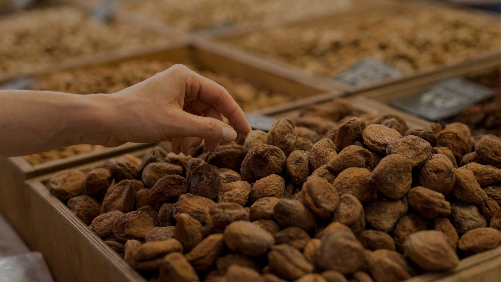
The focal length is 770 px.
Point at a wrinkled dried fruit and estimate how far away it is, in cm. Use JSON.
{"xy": [430, 251], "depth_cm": 55.5}
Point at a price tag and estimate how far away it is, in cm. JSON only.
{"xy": [444, 98], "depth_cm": 96.4}
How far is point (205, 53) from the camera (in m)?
1.281
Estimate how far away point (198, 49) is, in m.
1.305
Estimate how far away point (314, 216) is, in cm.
59.0
